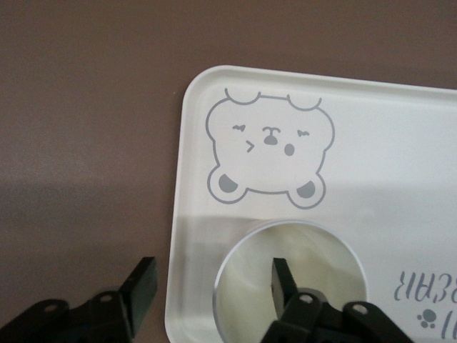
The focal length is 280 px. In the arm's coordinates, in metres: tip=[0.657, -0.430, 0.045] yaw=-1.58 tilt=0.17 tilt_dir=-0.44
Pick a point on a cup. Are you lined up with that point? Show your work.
Cup: at (243, 285)
Where the gripper would land: (213, 260)
Offset right in the picture ~ 0.022 m
Offset up in the picture ~ -0.018 m
Picture right, in the arm's axes = (cos(yaw), sin(yaw)) = (cos(-1.58), sin(-1.58)) = (-0.009, -1.000)
Picture up, in the arm's axes = (-sin(yaw), cos(yaw)) = (1.000, -0.009)
Move = offset right * picture right + offset up * picture up = 0.022 * (-0.009, -1.000) + (-0.018) * (1.000, -0.009) = (-0.018, -0.022) m
Target = tip + move = (0.657, -0.430) + (-0.018, -0.022) = (0.639, -0.452) m
Distance to move = sqrt((-0.018)**2 + (-0.022)**2) = 0.028 m
Lined up (within 0.02 m)? 0.028 >= 0.02, so no
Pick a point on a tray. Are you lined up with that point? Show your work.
Tray: at (400, 143)
Where the gripper would land: (213, 260)
Offset right in the picture ~ 0.158 m
Offset up in the picture ~ 0.089 m
Picture right, in the arm's axes = (cos(yaw), sin(yaw)) = (cos(-1.58), sin(-1.58)) = (-0.009, -1.000)
Picture up, in the arm's axes = (-sin(yaw), cos(yaw)) = (1.000, -0.009)
Move = offset right * picture right + offset up * picture up = 0.158 * (-0.009, -1.000) + 0.089 * (1.000, -0.009) = (0.088, -0.159) m
Target = tip + move = (0.657, -0.430) + (0.088, -0.159) = (0.745, -0.589) m
Distance to move = sqrt(0.088**2 + (-0.159)**2) = 0.182 m
Lined up (within 0.02 m)? 0.182 >= 0.02, so no
